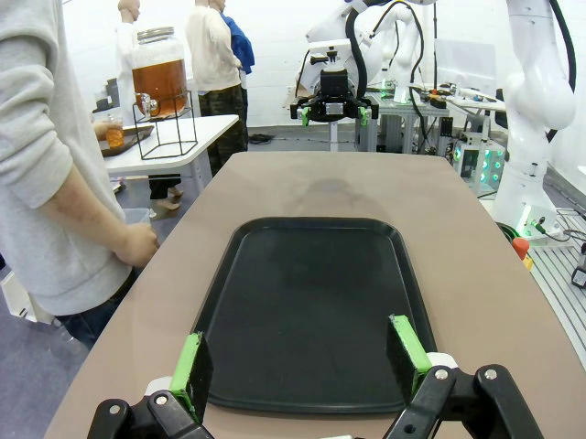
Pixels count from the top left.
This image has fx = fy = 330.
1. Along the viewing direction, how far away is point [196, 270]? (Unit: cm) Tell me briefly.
In camera coordinates, point [196, 270] has a depth of 45.9 cm.
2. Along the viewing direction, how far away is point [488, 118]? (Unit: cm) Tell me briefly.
In camera coordinates, point [488, 118] has a depth of 203.7 cm.
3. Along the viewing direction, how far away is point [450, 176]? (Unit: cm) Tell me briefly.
In camera coordinates, point [450, 176] has a depth of 72.4 cm.
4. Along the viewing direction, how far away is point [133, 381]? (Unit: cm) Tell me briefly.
In camera coordinates, point [133, 381] has a depth of 30.5 cm.
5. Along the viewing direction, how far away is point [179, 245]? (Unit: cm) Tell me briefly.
In camera coordinates, point [179, 245] has a depth of 50.9 cm.
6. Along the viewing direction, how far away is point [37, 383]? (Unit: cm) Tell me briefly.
In camera coordinates, point [37, 383] has a depth of 107.0 cm.
